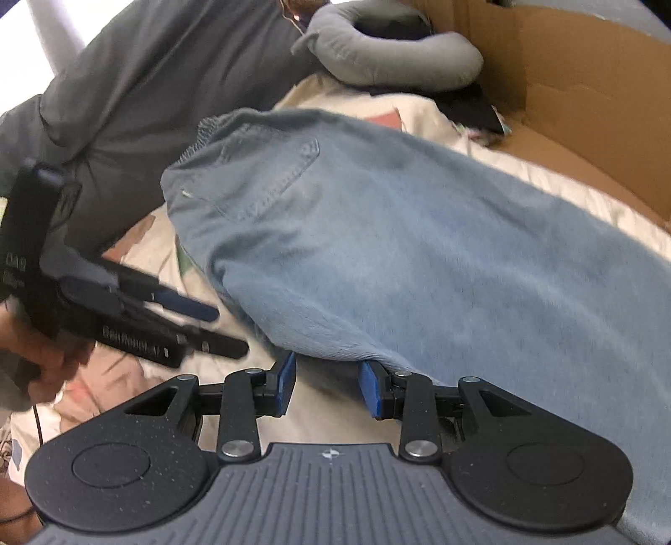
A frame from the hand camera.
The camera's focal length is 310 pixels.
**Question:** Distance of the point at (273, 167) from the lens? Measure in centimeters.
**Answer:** 37.6

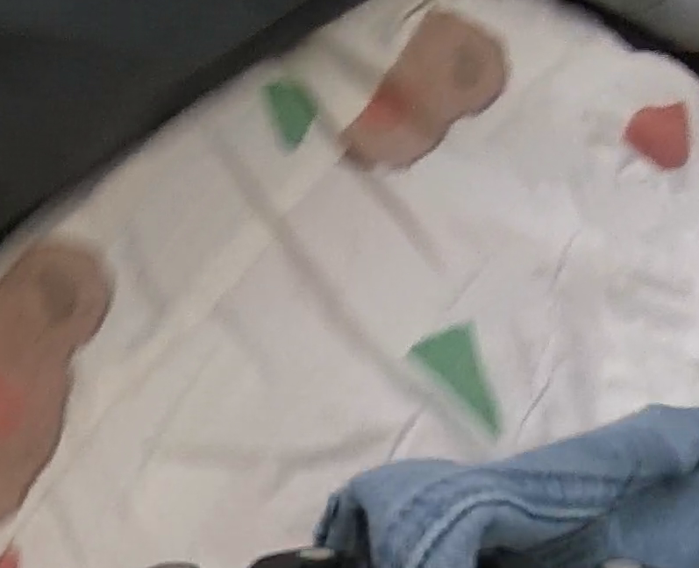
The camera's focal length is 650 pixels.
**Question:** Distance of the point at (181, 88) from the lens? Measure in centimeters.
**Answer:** 37.5

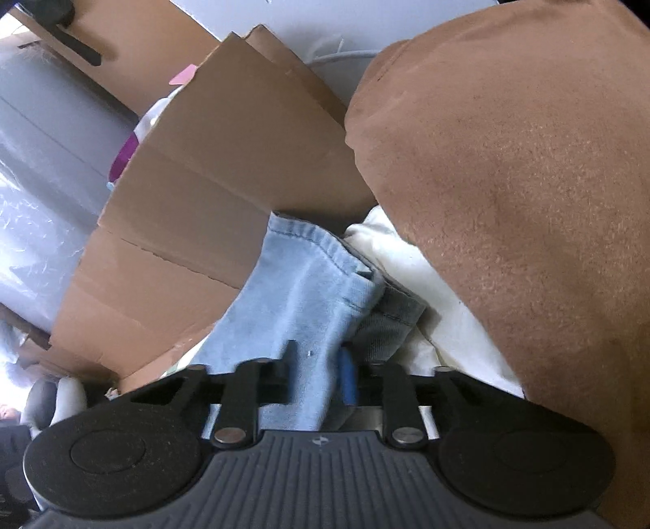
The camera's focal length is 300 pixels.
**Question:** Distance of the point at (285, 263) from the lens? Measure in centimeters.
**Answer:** 29.4

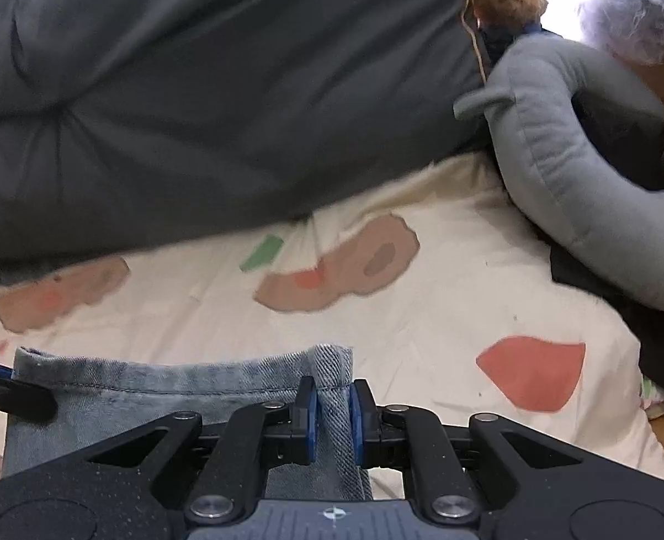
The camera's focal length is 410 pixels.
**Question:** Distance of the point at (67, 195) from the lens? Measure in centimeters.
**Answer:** 38.2

